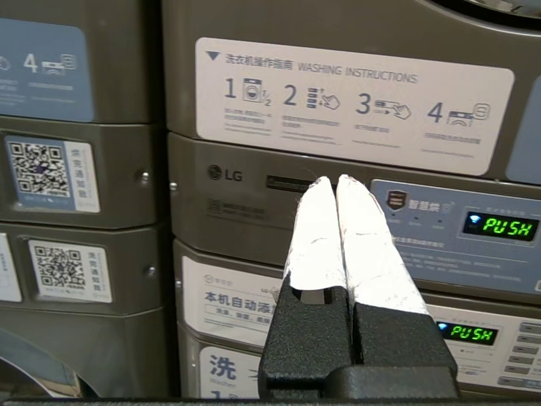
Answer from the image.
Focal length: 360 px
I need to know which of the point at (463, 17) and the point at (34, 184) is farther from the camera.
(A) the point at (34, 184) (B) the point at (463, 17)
(A) the point at (34, 184)
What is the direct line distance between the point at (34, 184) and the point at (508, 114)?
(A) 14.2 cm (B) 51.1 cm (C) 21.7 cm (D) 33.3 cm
(B) 51.1 cm
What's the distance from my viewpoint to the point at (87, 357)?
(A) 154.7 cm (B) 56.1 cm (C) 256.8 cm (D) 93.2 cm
(B) 56.1 cm
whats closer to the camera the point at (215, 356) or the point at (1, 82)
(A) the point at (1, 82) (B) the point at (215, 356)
(A) the point at (1, 82)
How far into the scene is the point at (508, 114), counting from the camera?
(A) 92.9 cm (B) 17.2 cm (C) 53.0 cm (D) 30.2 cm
(D) 30.2 cm
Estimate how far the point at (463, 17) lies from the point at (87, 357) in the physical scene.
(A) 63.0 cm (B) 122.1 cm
(A) 63.0 cm
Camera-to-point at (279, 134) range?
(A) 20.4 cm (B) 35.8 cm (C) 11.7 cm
(B) 35.8 cm
